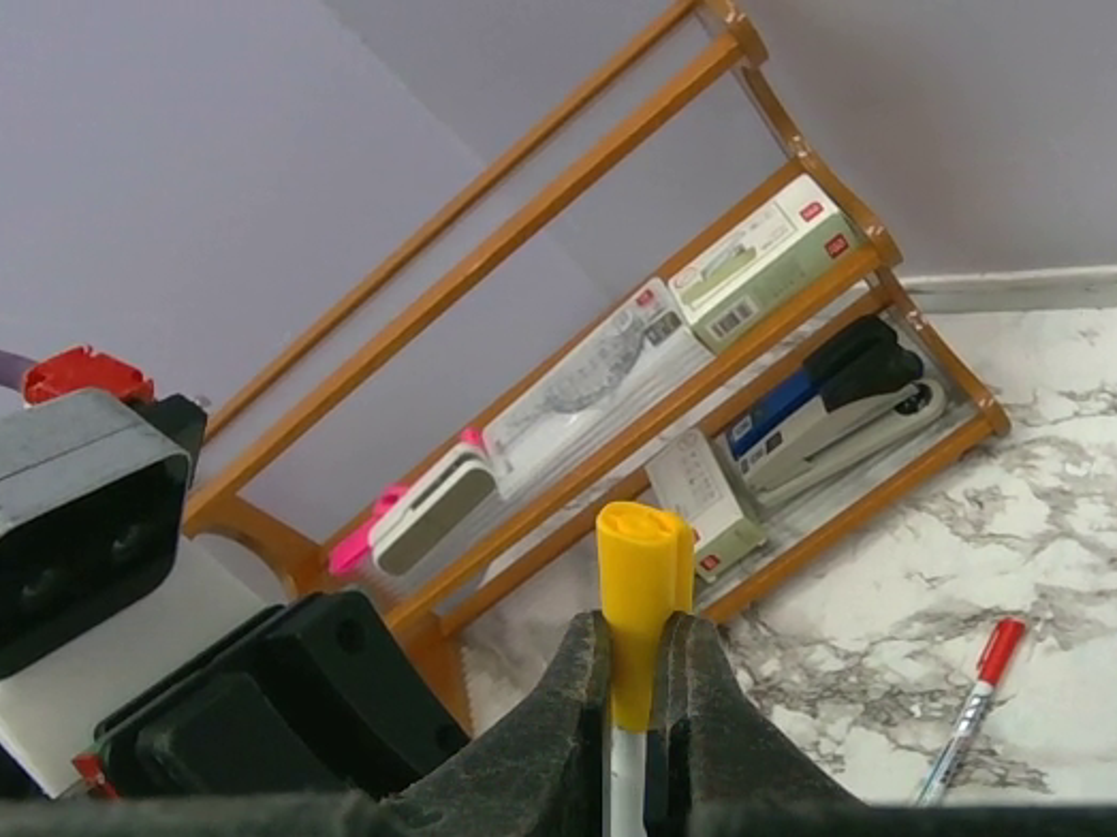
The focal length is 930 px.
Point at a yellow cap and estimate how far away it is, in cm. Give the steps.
Location: (641, 534)
Edge pixels: (644, 507), (644, 729)
Apparent size = 729 − 507 = 222 px
Actual size ≈ 3.2 cm
Distance from the camera = focal length × actual size / apparent size = 930 × 3.2 / 222 = 13.4 cm
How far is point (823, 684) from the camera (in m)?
0.599
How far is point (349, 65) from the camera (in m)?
0.769
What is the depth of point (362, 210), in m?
0.790
